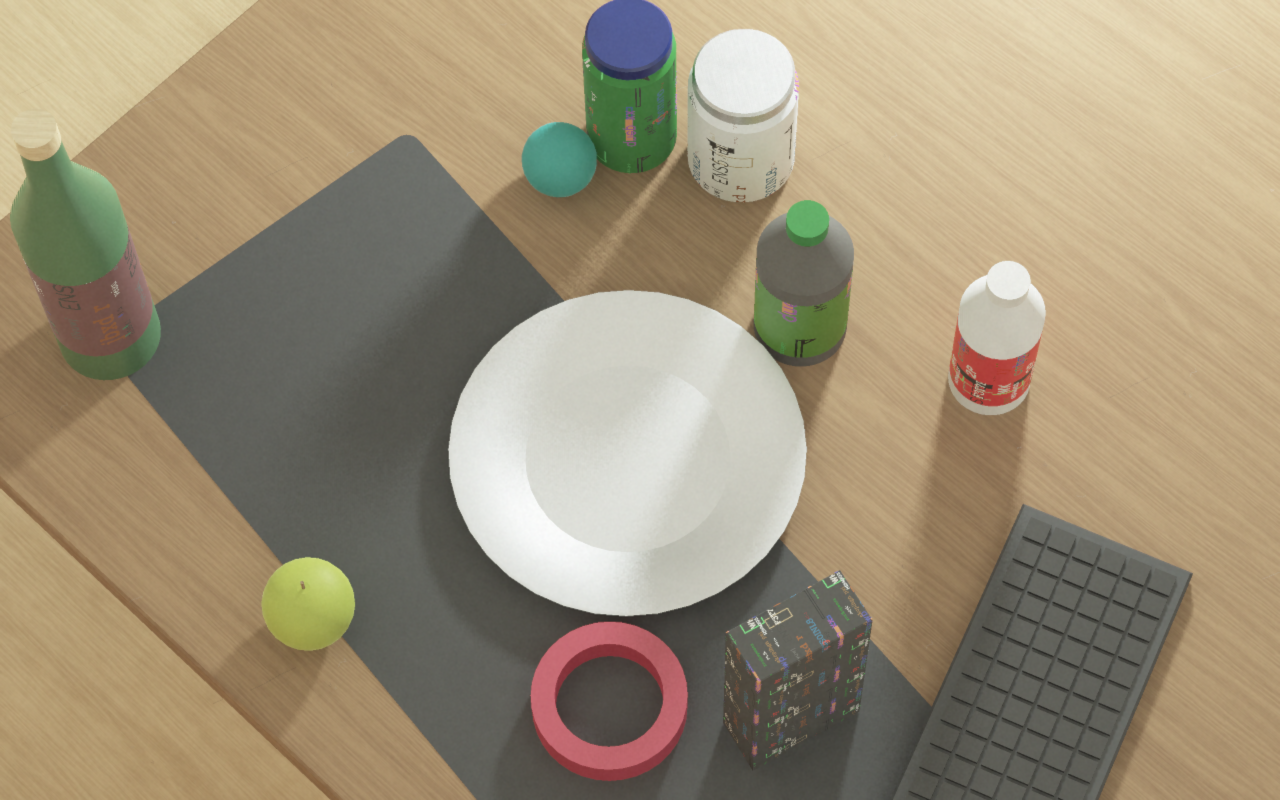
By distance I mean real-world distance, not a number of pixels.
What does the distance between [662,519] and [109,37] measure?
1148 mm

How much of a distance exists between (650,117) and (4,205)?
0.991 meters

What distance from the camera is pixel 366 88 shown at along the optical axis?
2421 millimetres

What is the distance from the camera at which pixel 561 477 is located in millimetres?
2272

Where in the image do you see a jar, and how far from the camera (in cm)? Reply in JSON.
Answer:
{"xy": [742, 115], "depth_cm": 225.9}

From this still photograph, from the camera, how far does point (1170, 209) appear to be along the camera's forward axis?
7.761 feet

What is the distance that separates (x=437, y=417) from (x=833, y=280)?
1.029 feet

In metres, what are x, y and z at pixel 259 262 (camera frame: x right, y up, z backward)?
(-0.286, 0.103, -2.356)

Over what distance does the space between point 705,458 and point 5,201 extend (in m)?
1.070

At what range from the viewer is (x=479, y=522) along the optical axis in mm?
2243

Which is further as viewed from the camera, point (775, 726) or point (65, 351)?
point (65, 351)

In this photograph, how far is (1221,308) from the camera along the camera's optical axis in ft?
7.640

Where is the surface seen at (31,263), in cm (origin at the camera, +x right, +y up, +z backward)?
(-42.1, 9.4, -216.9)

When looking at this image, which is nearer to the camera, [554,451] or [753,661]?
[753,661]

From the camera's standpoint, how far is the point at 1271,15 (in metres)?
2.438

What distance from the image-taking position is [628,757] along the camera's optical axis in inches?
84.96

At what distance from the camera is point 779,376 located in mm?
2288

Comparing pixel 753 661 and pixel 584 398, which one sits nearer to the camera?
pixel 753 661
